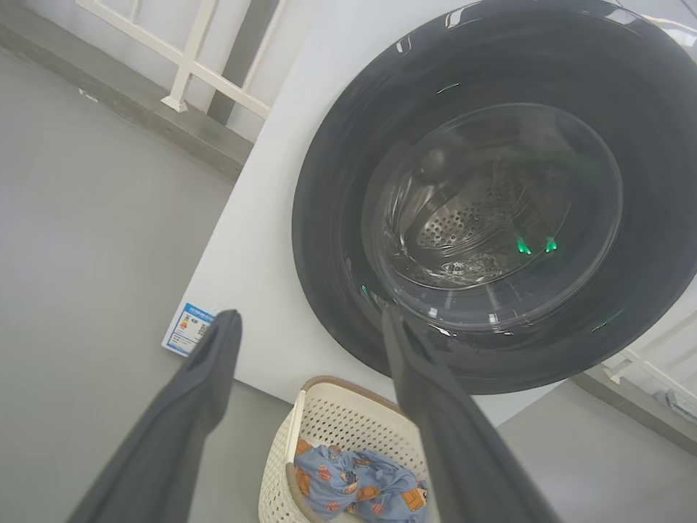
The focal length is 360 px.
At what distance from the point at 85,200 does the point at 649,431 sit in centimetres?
247.8

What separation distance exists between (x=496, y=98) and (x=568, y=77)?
2.50 inches

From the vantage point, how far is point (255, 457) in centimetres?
54.4

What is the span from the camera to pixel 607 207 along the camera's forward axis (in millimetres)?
441

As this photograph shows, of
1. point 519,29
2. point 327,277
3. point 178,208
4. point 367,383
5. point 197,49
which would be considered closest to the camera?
point 519,29

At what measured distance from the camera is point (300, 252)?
1.449ft

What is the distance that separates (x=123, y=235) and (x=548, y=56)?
2.601ft

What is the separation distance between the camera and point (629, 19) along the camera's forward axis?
0.321 meters

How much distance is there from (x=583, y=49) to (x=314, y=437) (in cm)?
64.5

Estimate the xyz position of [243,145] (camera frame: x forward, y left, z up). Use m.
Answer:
(1.259, 0.371, 0.410)

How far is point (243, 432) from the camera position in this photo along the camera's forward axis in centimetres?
56.4

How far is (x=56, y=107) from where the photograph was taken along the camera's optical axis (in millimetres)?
952

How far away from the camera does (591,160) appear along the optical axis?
41.8 centimetres

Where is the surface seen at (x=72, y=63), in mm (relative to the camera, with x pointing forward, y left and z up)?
(1056, 864, 625)

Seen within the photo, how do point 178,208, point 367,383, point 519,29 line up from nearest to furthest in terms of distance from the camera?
point 519,29 < point 367,383 < point 178,208

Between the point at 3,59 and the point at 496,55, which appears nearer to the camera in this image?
the point at 496,55

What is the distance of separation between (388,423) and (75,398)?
0.493 meters

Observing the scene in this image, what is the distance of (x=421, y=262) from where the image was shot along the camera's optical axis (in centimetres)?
53.1

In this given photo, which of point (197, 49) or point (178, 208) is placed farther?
point (197, 49)

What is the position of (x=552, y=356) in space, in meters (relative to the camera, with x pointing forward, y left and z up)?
(0.507, -0.285, -0.133)

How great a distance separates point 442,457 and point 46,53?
1.530m

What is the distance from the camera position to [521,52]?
0.341m

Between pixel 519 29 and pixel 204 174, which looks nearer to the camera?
pixel 519 29
